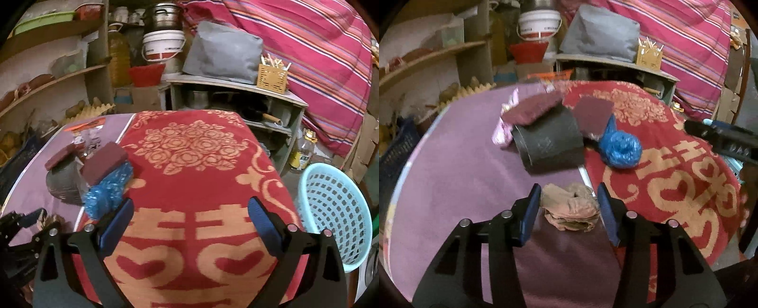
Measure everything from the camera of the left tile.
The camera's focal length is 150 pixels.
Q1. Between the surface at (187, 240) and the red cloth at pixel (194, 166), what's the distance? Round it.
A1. Roughly 14 centimeters

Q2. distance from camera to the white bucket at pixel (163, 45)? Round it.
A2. Roughly 73 centimeters

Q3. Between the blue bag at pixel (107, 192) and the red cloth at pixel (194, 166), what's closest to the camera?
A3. The blue bag

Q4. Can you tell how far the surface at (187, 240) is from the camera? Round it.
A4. Roughly 15 centimeters

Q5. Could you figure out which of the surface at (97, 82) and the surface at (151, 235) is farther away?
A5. The surface at (97, 82)

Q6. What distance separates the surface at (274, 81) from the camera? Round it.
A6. Roughly 56 centimeters

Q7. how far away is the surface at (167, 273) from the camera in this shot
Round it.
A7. Roughly 12 centimeters

